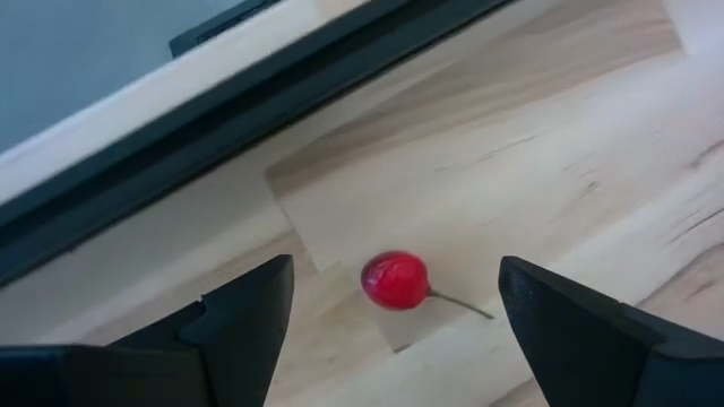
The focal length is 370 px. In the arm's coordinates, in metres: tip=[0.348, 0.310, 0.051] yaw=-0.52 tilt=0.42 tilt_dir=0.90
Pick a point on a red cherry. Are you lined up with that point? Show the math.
Red cherry: at (395, 280)
Going straight down, the gripper lands at: (391, 266)
Gap right in the picture: about 0.002 m
Gap up in the picture: about -0.005 m
Picture right, in the arm's axes = (cos(yaw), sin(yaw)) = (cos(-0.52), sin(-0.52)) = (0.868, -0.497)
Picture up, in the arm's axes = (-sin(yaw), cos(yaw)) = (0.497, 0.868)
Move = gap right * picture right + gap up * picture up = 0.002 * (0.868, -0.497) + (-0.005) * (0.497, 0.868) = (-0.001, -0.005) m
New position = tip + move = (0.348, 0.310) + (-0.001, -0.005) = (0.347, 0.305) m
Length of the move = sqrt((-0.001)^2 + (-0.005)^2) = 0.005 m
Lined up (within 0.02 m)? 0.005 < 0.02, so yes
